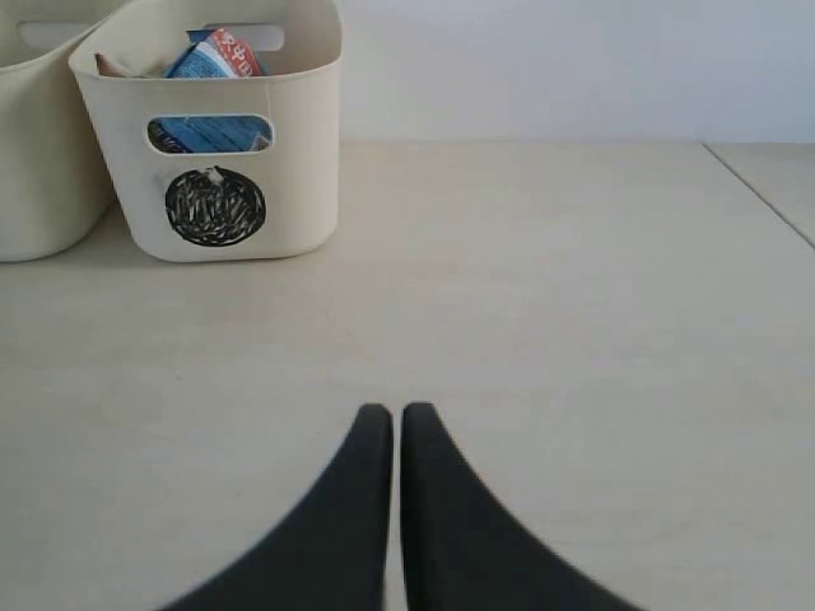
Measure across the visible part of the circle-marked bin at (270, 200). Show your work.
Physical size ≈ 15.7 cm
Edge pixels: (96, 131), (338, 131)
Size in the image = 338 - 96 = 242 px
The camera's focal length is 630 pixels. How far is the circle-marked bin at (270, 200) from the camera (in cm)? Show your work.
Distance = focal length * physical size / size in the image = 630 * 15.7 / 242 = 40.9 cm
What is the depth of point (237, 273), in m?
0.465
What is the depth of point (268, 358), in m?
0.390
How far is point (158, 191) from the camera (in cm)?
42.7
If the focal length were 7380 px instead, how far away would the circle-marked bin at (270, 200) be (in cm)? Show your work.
Distance = focal length * physical size / size in the image = 7380 * 15.7 / 242 = 478.8 cm
